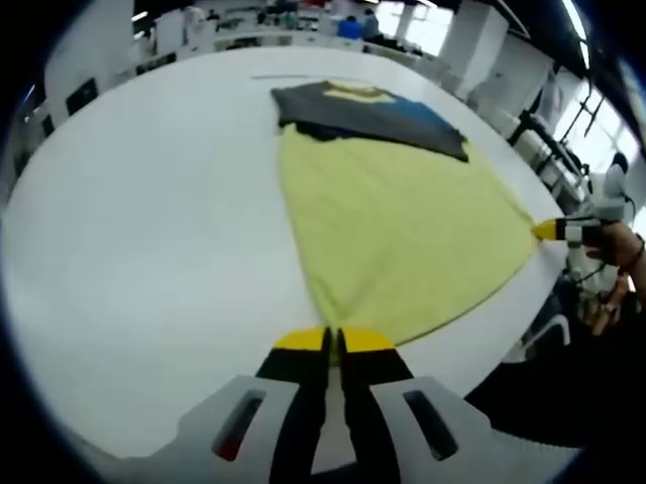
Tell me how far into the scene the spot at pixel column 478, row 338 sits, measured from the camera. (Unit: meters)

0.130

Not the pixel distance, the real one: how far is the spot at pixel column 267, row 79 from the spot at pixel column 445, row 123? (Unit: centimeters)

37.3

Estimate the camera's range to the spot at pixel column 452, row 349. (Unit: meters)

0.124

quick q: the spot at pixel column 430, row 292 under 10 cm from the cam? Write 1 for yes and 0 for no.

0

